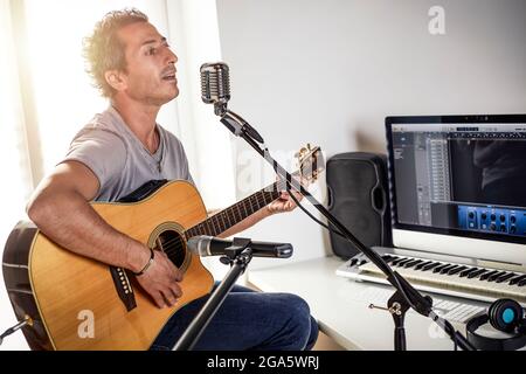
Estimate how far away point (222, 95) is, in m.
1.236
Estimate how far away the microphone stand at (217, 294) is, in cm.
104.7
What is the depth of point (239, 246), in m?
1.131
